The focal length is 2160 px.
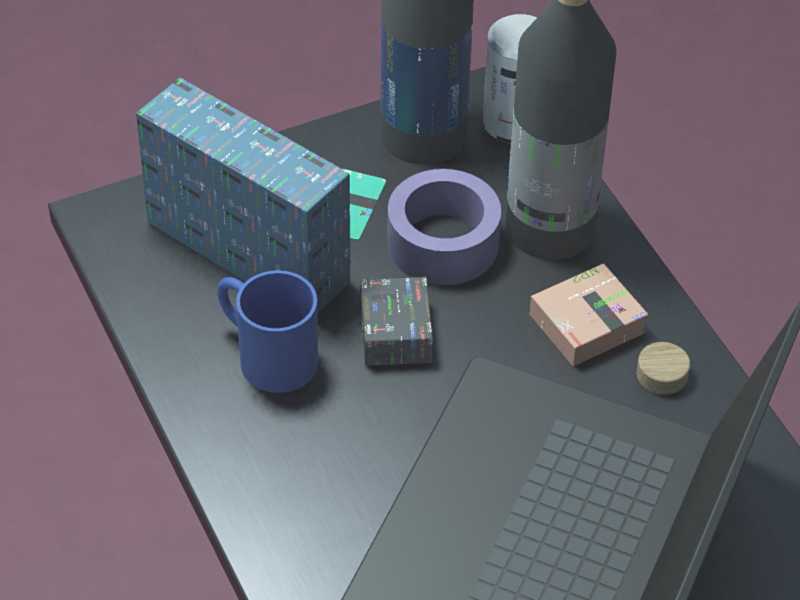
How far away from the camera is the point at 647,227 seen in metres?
3.162

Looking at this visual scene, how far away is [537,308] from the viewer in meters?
2.008

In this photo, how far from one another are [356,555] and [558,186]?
0.403m

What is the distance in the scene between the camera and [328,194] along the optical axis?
6.328ft

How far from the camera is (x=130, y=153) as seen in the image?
127.91 inches

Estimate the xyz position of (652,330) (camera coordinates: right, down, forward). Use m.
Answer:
(0.236, 0.029, 2.020)

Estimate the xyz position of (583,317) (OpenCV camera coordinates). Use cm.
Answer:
(16.9, 1.6, 199.3)

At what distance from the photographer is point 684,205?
10.474 ft

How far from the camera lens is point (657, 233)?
3154mm

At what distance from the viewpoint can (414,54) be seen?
6.729 ft

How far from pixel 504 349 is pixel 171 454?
0.323 m

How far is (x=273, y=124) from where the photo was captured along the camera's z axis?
329.4 cm

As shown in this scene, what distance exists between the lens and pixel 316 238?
1951 millimetres

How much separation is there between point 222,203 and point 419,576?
0.407 metres

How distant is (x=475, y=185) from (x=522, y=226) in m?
0.061

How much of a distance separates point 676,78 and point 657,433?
1536 mm

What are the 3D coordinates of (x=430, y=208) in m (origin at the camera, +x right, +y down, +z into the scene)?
(0.030, -0.089, 2.104)

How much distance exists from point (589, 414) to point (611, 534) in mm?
132
